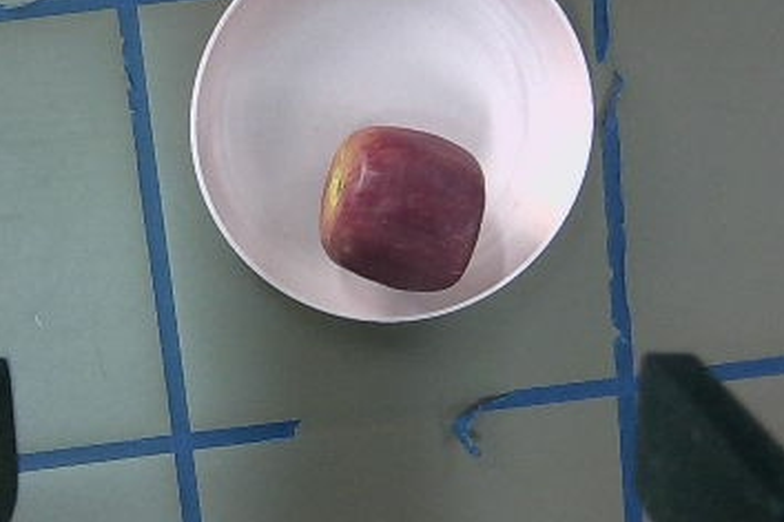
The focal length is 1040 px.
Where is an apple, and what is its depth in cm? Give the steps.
Location: (406, 206)
Edges: (323, 189), (478, 227)
Size in pixels = √((478 − 323)² + (227 − 189)²) = 160 px
True size ≈ 7.2 cm
Distance = focal length × true size / size in pixels = 1040 × 7.2 / 160 = 46.8 cm
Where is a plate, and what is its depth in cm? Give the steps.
Location: (410, 25)
Edges: (191, 121), (592, 121)
Size in pixels = 592 − 191 = 401 px
True size ≈ 19.5 cm
Distance = focal length × true size / size in pixels = 1040 × 19.5 / 401 = 50.6 cm
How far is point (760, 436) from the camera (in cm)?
12.0
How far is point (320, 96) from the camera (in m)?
0.518
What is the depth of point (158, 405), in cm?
54.4
